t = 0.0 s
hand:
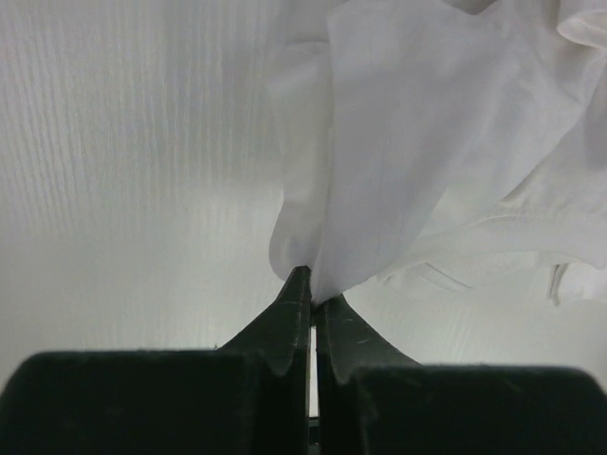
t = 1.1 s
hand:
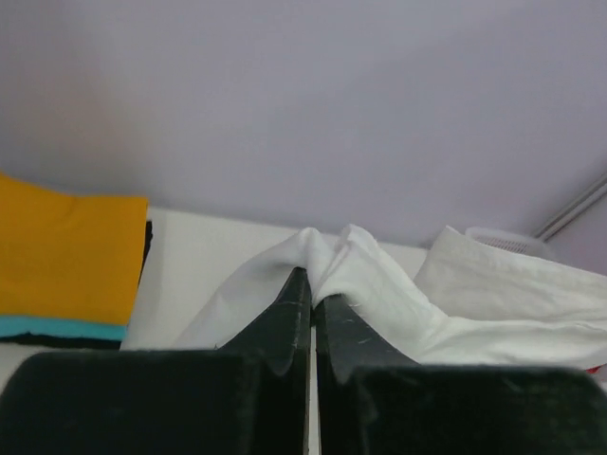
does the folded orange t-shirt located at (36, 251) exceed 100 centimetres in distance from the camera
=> Nope
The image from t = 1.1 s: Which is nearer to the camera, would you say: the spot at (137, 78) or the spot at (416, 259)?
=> The spot at (137, 78)
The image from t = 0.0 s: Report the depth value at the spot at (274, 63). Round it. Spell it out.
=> Eighteen centimetres
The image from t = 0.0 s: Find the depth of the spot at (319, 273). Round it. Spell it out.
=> Twelve centimetres
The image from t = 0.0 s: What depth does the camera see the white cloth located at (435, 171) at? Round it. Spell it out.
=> Fourteen centimetres
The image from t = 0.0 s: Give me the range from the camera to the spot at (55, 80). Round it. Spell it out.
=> Sixteen centimetres
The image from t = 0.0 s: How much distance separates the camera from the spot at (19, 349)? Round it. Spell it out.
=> Twenty-one centimetres
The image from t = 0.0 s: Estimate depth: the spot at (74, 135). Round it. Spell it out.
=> Seventeen centimetres
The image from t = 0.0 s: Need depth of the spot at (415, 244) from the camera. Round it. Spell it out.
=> Nineteen centimetres
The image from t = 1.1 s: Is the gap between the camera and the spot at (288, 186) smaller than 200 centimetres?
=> Yep
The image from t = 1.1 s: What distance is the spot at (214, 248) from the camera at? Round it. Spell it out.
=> Seventy-three centimetres
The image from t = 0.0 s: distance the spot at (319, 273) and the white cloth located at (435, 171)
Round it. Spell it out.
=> Six centimetres
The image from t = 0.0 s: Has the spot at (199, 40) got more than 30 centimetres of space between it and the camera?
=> Nope
